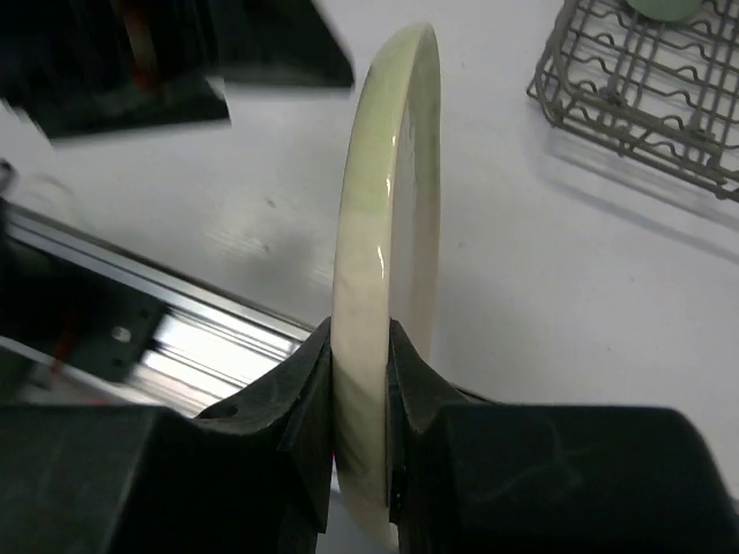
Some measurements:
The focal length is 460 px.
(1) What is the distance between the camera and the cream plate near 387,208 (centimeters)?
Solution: Somewhere near 11.3 cm.
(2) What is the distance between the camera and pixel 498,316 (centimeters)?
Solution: Somewhere near 36.2 cm.
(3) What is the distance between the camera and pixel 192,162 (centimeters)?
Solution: Somewhere near 38.5 cm.
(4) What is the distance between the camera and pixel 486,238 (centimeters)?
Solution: Somewhere near 37.8 cm.
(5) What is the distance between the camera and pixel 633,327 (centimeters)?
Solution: Somewhere near 36.5 cm.
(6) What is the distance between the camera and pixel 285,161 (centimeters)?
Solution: Somewhere near 38.9 cm.
